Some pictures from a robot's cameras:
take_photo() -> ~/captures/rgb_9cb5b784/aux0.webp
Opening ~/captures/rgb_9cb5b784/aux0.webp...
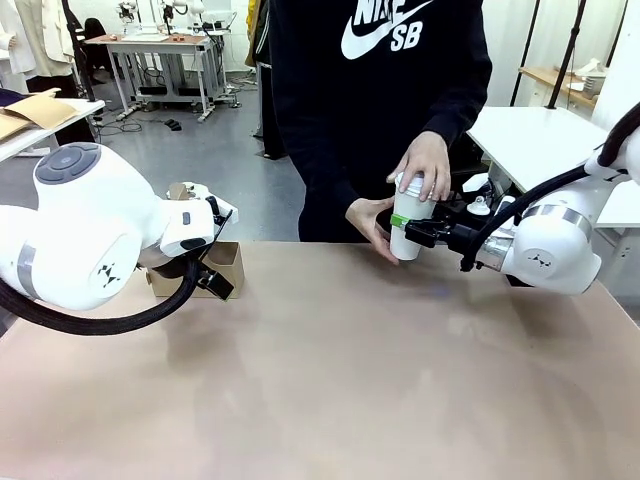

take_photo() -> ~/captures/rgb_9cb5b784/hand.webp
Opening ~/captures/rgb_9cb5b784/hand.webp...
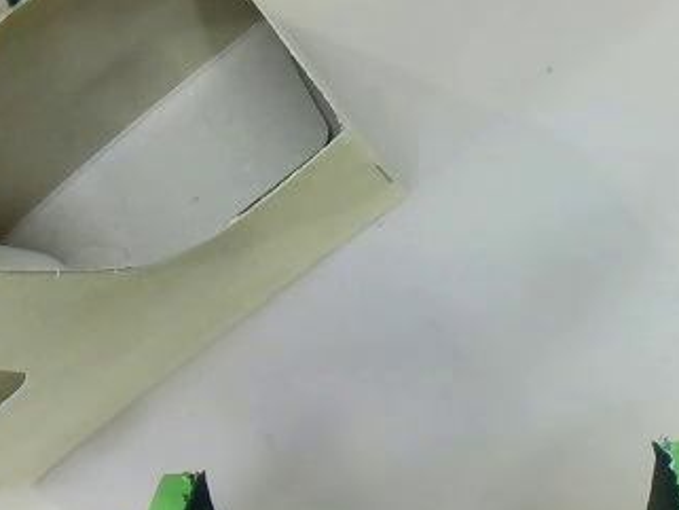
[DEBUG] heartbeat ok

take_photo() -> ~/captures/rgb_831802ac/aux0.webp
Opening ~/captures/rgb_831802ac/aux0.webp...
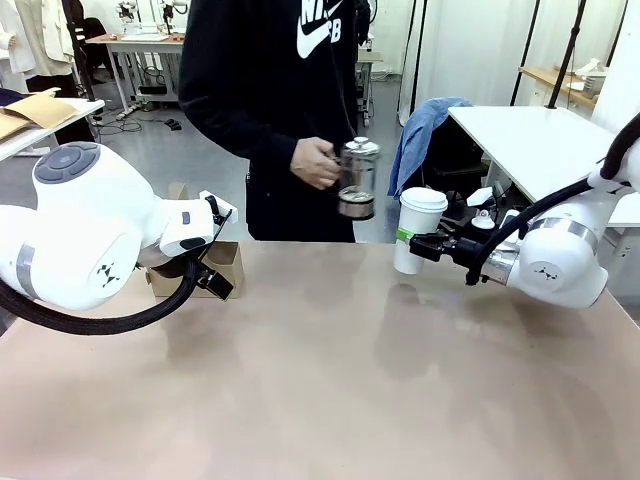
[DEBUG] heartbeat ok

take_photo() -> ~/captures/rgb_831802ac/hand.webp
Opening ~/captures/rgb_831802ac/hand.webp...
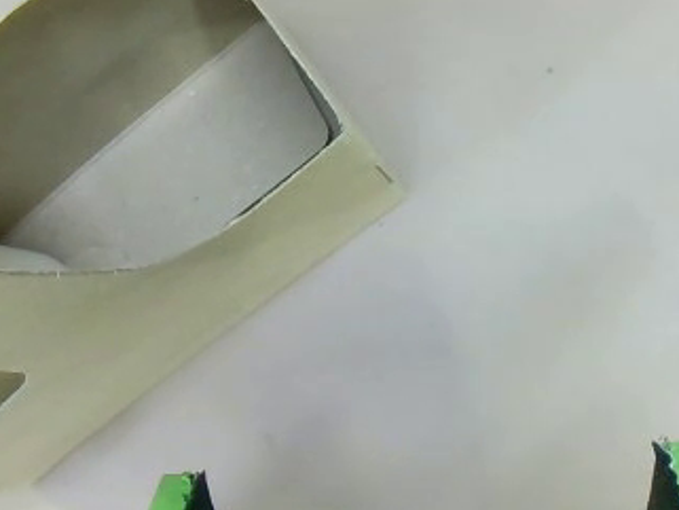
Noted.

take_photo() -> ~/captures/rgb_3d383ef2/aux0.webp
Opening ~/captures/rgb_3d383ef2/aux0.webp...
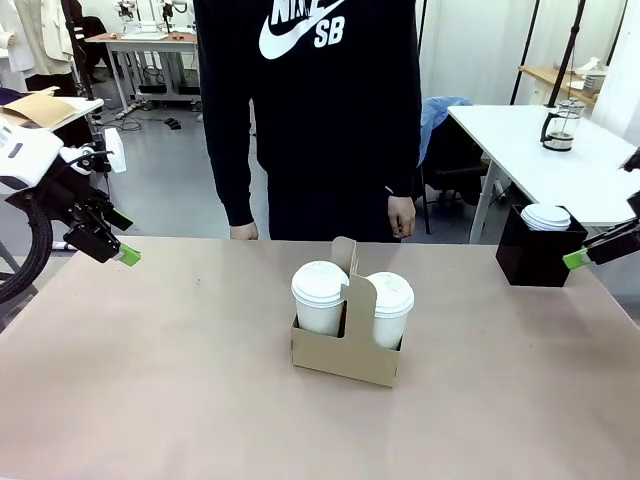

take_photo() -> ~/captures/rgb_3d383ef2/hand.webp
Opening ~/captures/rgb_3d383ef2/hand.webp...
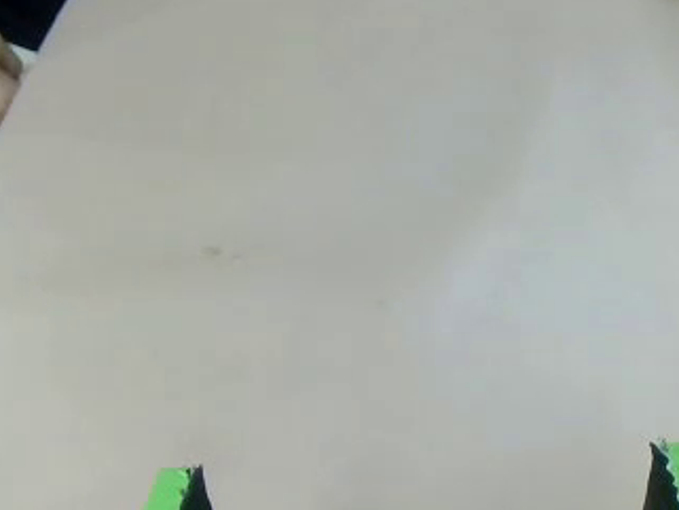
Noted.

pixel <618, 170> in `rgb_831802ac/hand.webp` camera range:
231 millimetres
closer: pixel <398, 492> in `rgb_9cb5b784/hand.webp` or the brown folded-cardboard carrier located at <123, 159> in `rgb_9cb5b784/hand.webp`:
Pixel <398, 492> in `rgb_9cb5b784/hand.webp`
